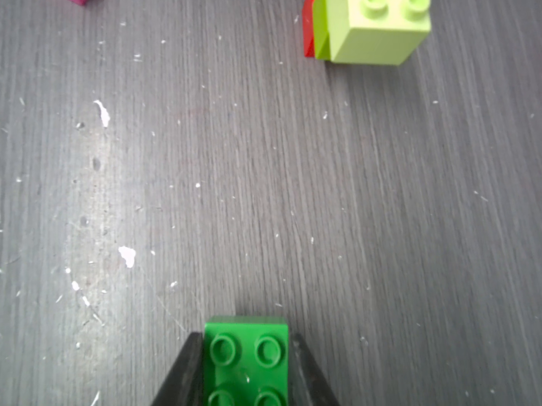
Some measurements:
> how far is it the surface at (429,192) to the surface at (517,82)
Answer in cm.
9.5 cm
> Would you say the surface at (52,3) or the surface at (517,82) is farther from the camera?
the surface at (517,82)
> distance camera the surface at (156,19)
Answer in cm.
15.0 cm
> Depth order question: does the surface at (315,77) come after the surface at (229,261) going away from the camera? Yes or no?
yes
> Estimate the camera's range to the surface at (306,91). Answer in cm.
15.5 cm
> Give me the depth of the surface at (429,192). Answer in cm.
15.5 cm
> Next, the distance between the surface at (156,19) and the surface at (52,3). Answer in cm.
6.2 cm
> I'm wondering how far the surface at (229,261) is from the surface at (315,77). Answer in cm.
11.4 cm
